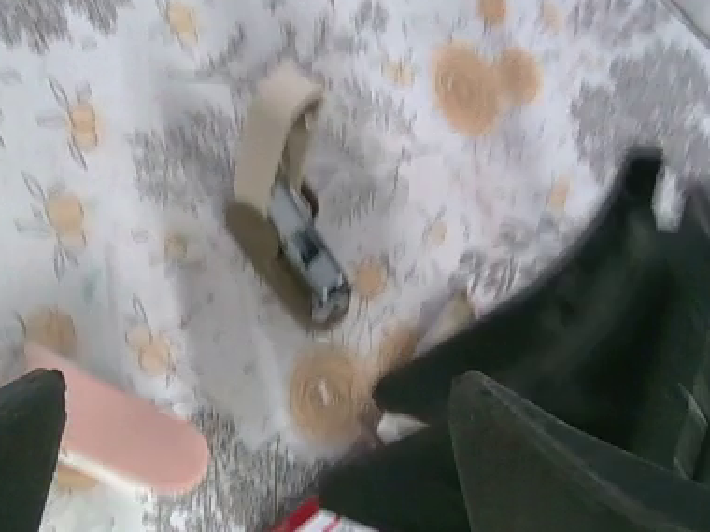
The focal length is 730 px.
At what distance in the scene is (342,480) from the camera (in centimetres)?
20.4

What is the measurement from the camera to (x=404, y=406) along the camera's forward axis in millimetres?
266

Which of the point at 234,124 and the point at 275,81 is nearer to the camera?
the point at 275,81

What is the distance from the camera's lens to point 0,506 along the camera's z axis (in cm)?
10.8

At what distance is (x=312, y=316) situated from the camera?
0.292 metres

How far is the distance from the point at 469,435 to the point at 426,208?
0.710 feet

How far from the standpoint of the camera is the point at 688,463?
0.169 m

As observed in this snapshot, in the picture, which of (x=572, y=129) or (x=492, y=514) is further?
(x=572, y=129)

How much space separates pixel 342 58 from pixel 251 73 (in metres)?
0.050

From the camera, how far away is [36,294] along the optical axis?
0.778 feet

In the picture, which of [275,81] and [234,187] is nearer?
[275,81]

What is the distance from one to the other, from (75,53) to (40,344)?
0.107 metres

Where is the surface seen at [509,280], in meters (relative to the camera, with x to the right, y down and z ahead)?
(0.075, 0.008, 0.372)

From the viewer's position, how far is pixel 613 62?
453 millimetres

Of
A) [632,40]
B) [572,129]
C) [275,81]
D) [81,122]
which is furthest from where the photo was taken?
[632,40]

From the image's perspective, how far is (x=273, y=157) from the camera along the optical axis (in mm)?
242

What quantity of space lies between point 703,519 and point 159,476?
0.537 feet

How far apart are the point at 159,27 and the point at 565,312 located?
0.604ft

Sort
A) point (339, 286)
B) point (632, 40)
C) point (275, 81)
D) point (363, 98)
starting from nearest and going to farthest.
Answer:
point (275, 81), point (339, 286), point (363, 98), point (632, 40)

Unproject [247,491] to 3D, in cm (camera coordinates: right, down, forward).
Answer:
(-4.1, 8.6, 27.1)

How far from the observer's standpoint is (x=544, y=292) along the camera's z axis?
239 mm

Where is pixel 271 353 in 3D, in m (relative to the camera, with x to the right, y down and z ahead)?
(-0.034, 0.035, 0.287)

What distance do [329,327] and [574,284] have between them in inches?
4.04
